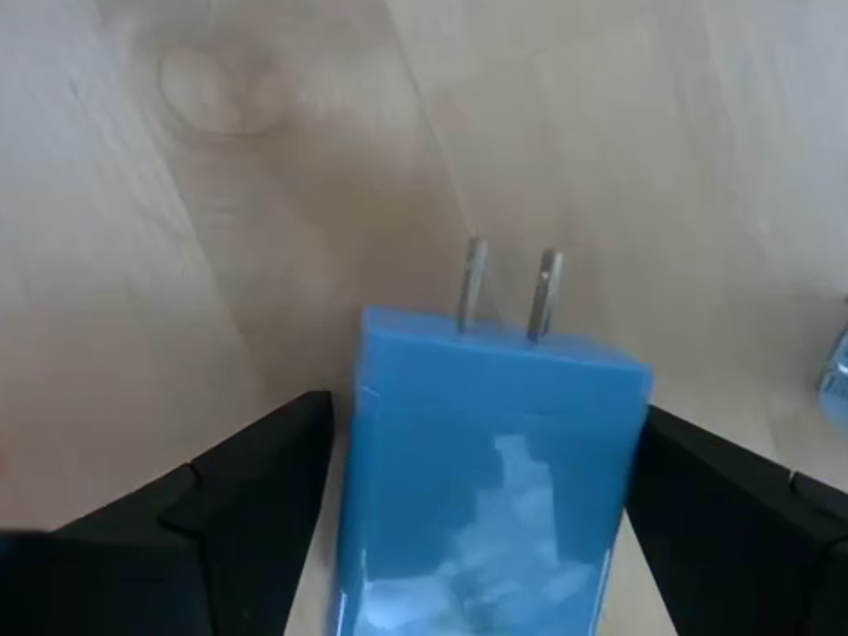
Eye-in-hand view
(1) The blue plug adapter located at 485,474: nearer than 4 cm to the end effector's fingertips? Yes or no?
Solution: Yes
